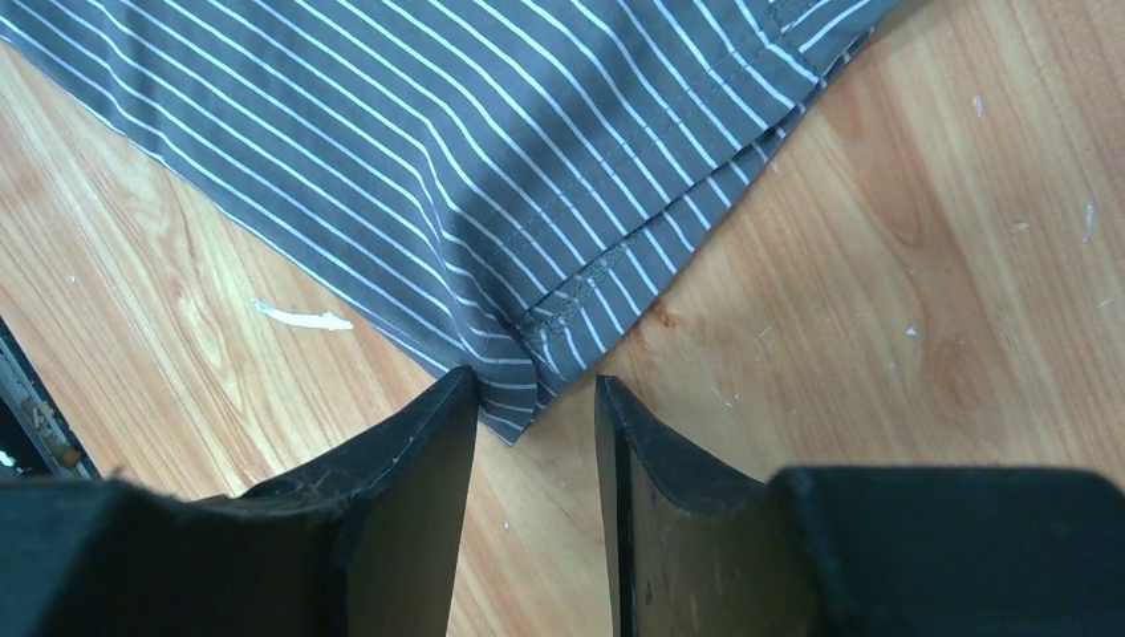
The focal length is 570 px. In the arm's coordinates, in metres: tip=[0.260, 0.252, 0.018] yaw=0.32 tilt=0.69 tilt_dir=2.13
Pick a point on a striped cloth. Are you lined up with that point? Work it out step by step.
Striped cloth: pixel (490, 155)
Spot straight below the gripper: (534, 382)
Offset right in the picture ~ -0.009 m
Offset up in the picture ~ 0.058 m
Picture right, in the arm's axes = (cos(yaw), sin(yaw)) = (cos(0.32), sin(0.32)) = (0.949, 0.315)
Picture up, in the arm's axes = (-sin(yaw), cos(yaw)) = (-0.315, 0.949)
Move = offset right * picture right + offset up * picture up = -0.009 * (0.949, 0.315) + 0.058 * (-0.315, 0.949) = (-0.027, 0.052) m
Goal = tip + move = (0.260, 0.252) + (-0.027, 0.052) = (0.233, 0.304) m
Distance to move = sqrt((-0.027)**2 + 0.052**2) = 0.059 m
Lined up (within 0.02 m)? 0.059 >= 0.02, so no
